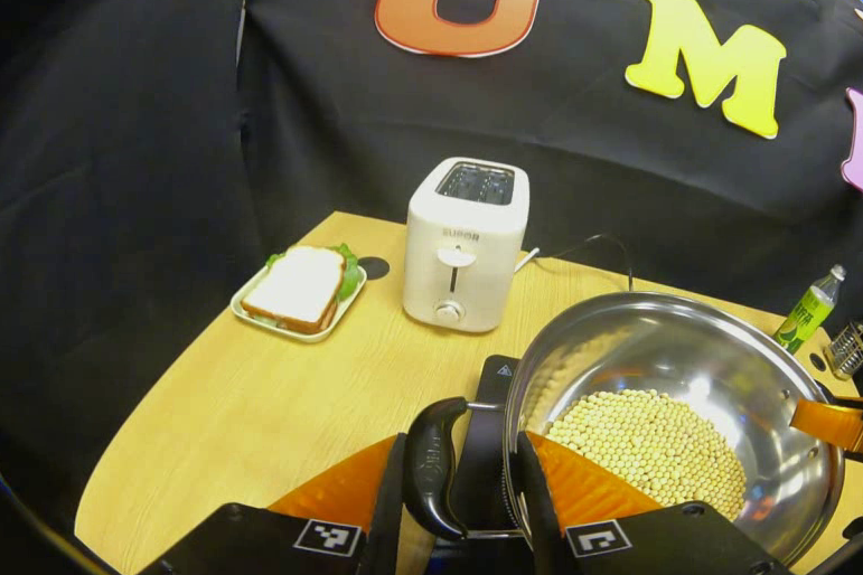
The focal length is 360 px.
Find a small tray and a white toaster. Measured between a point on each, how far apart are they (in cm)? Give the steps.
Small tray: pixel (260, 321), depth ≈ 34.4 cm
White toaster: pixel (469, 204), depth ≈ 34.7 cm
Gap across the image ≈ 26.9 cm
Depth gap = 34.7 - 34.4 = 0.3 cm
Straight-line distance = √(gap across the image² + depth gap²) = √(26.9² + 0.3²) = 26.9 cm
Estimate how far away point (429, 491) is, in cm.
11.0
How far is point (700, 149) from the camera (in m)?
0.530
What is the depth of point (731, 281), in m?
0.648
